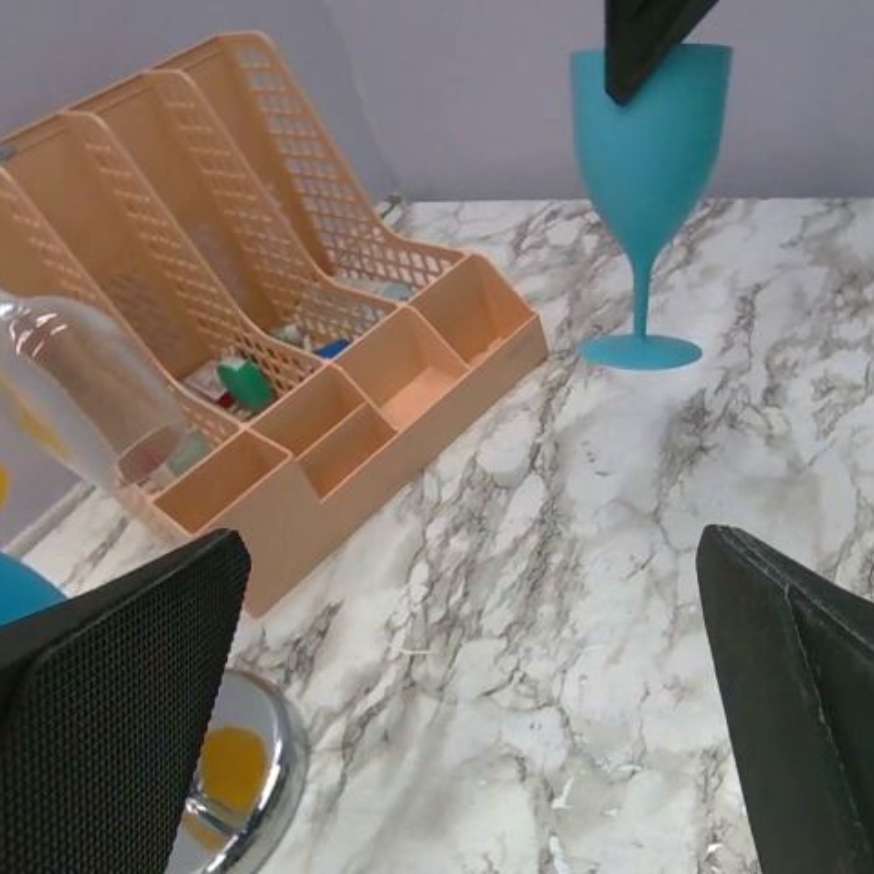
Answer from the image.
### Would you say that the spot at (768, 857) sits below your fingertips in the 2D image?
yes

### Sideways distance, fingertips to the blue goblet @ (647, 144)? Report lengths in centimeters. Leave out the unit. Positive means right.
8.1

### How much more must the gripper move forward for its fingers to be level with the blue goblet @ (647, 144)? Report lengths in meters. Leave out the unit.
0.297

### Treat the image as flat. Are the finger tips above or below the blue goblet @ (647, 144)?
below

